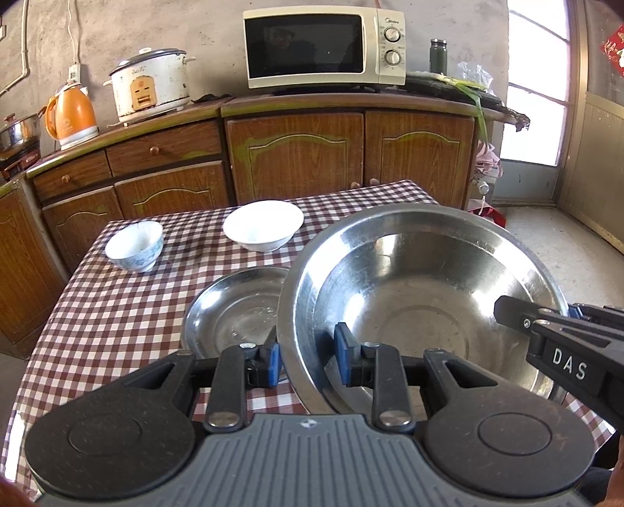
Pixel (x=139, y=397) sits 0.06 m from the camera.
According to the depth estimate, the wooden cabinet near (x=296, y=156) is 0.76 m from the camera.
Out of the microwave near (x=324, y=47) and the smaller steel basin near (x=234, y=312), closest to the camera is the smaller steel basin.
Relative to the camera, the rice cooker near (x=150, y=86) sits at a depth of 0.66 m.
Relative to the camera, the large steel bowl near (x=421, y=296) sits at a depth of 0.18 m.
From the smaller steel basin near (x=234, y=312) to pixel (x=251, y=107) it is 0.53 m.
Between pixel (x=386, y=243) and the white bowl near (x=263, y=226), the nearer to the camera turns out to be pixel (x=386, y=243).
